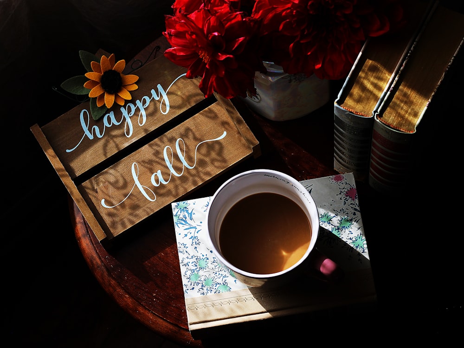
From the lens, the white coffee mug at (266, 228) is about 636 mm away.
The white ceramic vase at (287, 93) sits 664 mm from the camera.
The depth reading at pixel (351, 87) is 583 mm.
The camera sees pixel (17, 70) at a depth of 889 mm.
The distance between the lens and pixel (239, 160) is 684 mm.
